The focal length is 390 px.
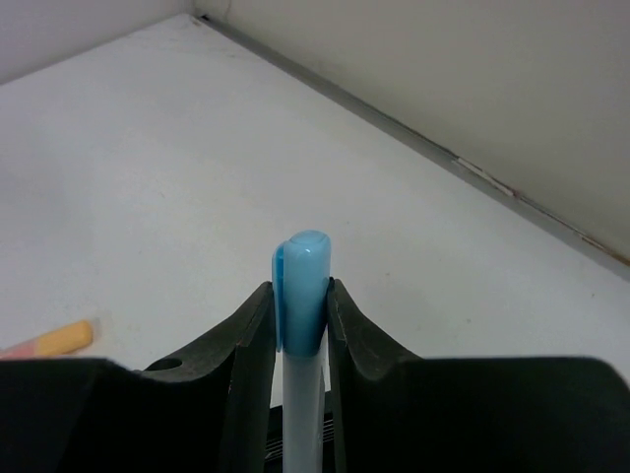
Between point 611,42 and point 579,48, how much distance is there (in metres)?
0.023

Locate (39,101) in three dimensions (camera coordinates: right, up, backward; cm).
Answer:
(-42.1, 20.9, -58.5)

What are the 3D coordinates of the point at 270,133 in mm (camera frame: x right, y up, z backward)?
(-62, 141, -517)

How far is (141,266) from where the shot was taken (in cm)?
40.0

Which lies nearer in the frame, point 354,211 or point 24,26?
point 354,211

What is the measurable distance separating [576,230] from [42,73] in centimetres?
80.8

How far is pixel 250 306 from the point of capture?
11.4cm

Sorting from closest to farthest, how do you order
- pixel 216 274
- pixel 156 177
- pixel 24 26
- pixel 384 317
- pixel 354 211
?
pixel 384 317, pixel 216 274, pixel 354 211, pixel 156 177, pixel 24 26

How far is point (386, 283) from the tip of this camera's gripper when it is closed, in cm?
24.0

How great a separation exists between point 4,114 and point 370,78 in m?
0.538

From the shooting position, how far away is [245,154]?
49.5 cm

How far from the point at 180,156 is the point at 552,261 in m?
0.444

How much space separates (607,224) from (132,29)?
80.9 cm

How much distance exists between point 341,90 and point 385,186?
0.674 feet

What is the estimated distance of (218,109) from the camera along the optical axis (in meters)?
0.553

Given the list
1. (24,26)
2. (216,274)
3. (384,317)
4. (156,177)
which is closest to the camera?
(384,317)

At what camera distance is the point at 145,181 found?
47.2cm

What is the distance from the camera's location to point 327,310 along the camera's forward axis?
127 millimetres

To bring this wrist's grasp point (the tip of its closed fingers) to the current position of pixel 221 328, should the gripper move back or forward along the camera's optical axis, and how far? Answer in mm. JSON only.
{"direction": "back", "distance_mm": 53}

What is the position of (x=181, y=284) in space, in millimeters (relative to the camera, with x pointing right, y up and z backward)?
(-134, -44, -385)

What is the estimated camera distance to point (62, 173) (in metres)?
0.487

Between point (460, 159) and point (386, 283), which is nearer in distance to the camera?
point (386, 283)

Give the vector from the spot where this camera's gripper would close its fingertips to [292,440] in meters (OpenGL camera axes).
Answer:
(-0.004, -0.062, -0.007)

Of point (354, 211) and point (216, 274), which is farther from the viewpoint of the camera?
point (354, 211)

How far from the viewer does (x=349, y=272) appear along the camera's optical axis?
1.265 ft

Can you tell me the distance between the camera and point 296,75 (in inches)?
23.61

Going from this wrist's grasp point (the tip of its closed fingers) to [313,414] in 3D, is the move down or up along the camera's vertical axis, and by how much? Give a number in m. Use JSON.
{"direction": "down", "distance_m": 0.049}
